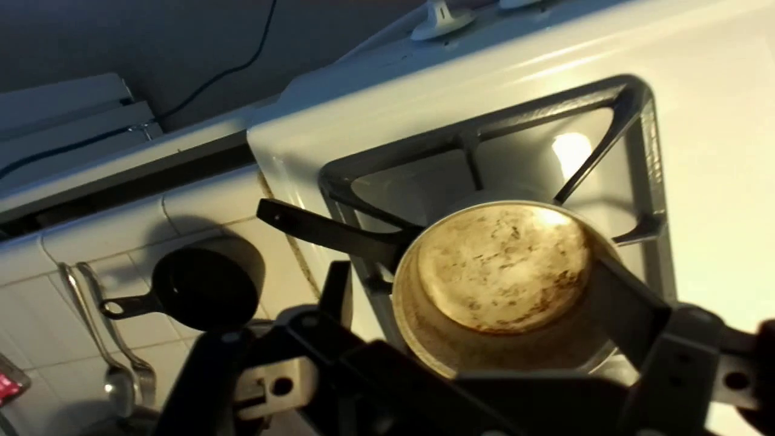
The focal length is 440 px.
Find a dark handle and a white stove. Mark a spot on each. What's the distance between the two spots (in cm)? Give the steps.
Dark handle: pixel (326, 230), depth ≈ 30.4 cm
White stove: pixel (721, 152), depth ≈ 33.1 cm
Difference in the image plane ≈ 29.6 cm
Depth difference = 33.1 - 30.4 = 2.7 cm
Total distance = √(difference in the image plane² + depth difference²) = √(29.6² + 2.7²) = 29.7 cm
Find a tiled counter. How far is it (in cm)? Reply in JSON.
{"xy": [36, 321], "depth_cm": 50.8}
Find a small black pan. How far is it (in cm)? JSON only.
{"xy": [209, 287], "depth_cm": 40.7}
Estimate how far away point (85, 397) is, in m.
0.557
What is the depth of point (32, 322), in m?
0.509
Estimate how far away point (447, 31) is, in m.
0.356
